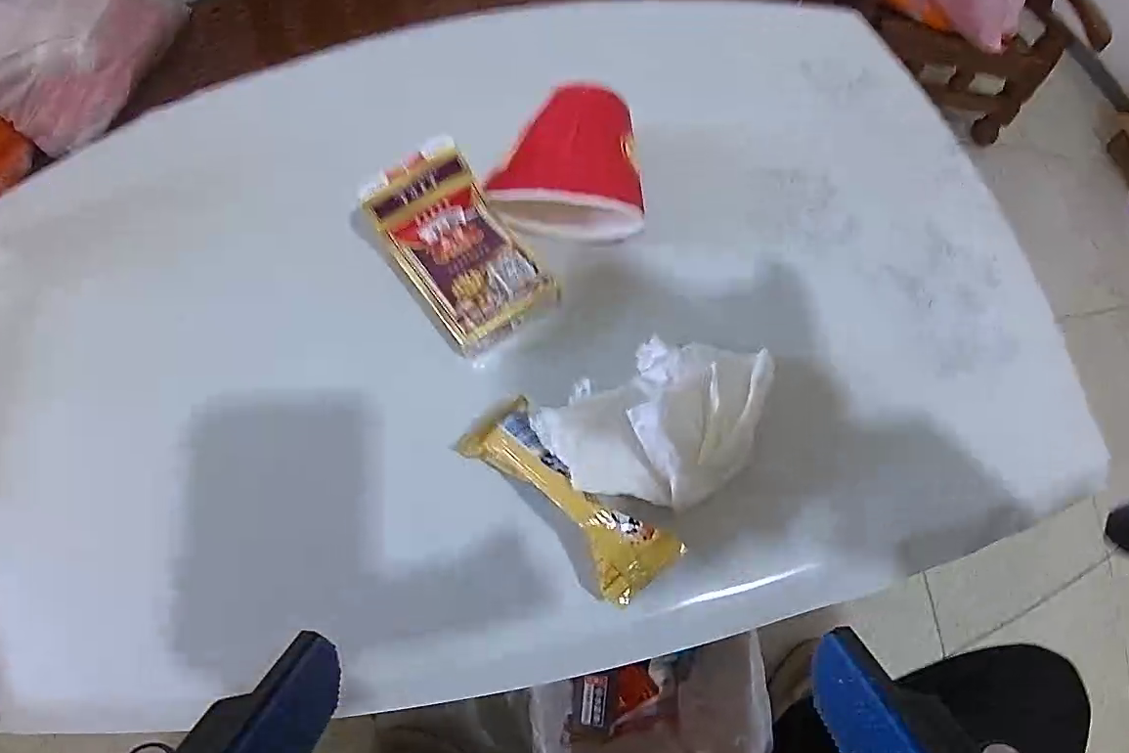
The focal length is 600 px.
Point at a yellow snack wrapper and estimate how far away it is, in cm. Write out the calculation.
Pixel: (591, 522)
Edge pixels: (488, 416), (652, 581)
Span in pixels = sqrt((652 - 488)^2 + (581 - 416)^2) = 233 px
Actual span: about 10.5 cm
Depth = focal length * actual span / span in pixels = 600 * 10.5 / 233 = 27.0 cm
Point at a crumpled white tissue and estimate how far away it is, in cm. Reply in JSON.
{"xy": [679, 424], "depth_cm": 26.7}
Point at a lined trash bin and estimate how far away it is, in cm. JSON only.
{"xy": [650, 737], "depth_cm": 66.6}
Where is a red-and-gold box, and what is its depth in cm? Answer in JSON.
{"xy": [459, 253], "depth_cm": 29.7}
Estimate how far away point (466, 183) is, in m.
0.29
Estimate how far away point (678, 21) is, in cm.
38.8
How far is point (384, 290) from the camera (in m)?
0.31
